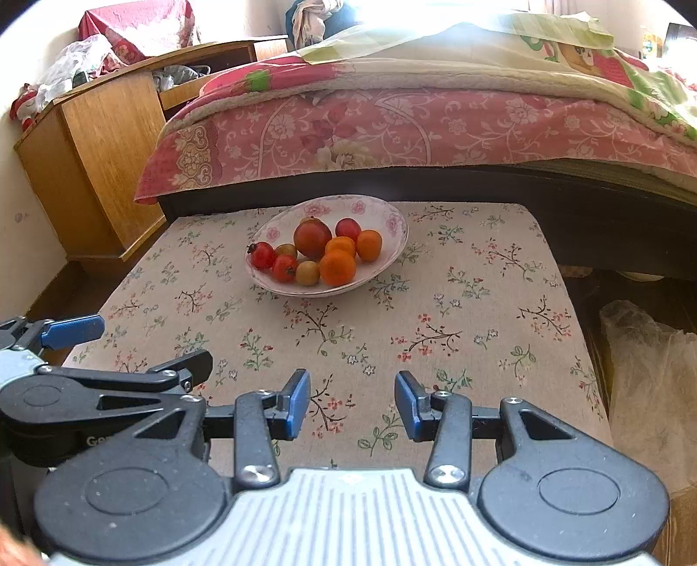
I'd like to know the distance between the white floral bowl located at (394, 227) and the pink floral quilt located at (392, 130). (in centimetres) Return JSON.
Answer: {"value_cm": 14.0}
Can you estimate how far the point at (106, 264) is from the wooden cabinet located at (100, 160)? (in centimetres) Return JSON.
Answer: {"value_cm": 33.5}
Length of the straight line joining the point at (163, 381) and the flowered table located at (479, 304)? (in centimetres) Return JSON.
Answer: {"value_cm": 26.0}
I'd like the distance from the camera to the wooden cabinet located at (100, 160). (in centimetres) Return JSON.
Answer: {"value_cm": 61.0}
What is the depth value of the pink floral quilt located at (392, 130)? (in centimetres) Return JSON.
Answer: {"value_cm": 37.4}
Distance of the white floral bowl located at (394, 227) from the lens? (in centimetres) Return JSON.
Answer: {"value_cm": 35.1}
